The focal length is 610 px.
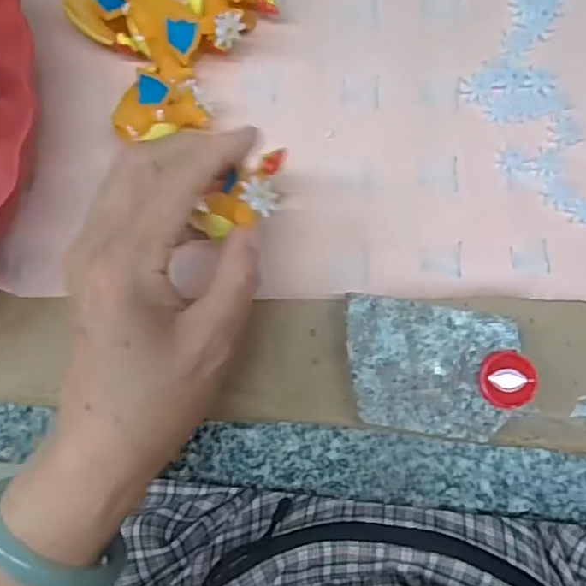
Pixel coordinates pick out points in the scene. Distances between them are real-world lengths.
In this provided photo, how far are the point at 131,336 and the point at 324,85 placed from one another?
17.6 cm

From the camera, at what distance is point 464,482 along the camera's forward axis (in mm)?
295

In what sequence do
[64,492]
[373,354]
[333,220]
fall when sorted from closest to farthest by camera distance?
1. [64,492]
2. [373,354]
3. [333,220]

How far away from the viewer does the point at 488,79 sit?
0.31m

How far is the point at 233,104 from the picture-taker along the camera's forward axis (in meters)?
0.32

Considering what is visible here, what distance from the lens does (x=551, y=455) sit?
0.961ft

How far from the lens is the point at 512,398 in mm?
270

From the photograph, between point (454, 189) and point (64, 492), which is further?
point (454, 189)

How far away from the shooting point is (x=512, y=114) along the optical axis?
307 mm

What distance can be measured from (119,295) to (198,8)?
0.549ft

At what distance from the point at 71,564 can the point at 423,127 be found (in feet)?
0.84

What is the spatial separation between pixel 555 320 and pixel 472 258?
0.166 ft

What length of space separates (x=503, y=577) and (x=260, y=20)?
12.61 inches

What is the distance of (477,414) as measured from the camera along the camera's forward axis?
0.906 ft

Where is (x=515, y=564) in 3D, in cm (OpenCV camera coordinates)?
(12.1, 14.7, 31.9)

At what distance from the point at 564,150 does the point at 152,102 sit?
204mm

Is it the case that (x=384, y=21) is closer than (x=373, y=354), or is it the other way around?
(x=373, y=354)

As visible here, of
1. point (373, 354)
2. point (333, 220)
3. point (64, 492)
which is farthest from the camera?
point (333, 220)

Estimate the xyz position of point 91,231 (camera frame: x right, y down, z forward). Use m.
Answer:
(-0.075, -0.023, 0.231)

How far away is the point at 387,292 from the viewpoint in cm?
30.1

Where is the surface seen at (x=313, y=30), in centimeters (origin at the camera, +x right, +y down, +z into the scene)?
(1.1, -13.7, 32.6)

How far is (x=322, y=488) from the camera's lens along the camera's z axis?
30.0 cm

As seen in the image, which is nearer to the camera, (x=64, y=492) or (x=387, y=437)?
(x=64, y=492)
